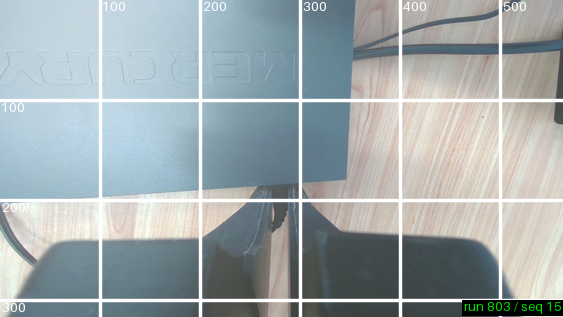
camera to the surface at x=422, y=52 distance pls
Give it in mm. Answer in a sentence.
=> In this image, the depth of the surface at x=422, y=52 is roughly 147 millimeters.
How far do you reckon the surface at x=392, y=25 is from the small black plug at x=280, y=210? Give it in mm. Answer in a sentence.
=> The straight-line distance between the surface at x=392, y=25 and the small black plug at x=280, y=210 is 109 millimeters.
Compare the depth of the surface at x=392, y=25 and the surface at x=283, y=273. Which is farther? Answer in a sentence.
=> Between the surface at x=283, y=273 and the surface at x=392, y=25, the one that lies farther from the camera is the surface at x=283, y=273.
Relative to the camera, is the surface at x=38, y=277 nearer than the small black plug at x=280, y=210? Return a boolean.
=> True
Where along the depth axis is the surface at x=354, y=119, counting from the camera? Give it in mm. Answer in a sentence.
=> The depth at the surface at x=354, y=119 is 152 millimeters.
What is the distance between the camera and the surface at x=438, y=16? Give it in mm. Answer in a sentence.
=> Measured from the camera, the surface at x=438, y=16 is 146 millimeters away.
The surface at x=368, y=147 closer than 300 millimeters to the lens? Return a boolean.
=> True
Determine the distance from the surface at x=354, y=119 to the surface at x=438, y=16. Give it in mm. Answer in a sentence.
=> The surface at x=354, y=119 and the surface at x=438, y=16 sit about 68 millimeters from each other.
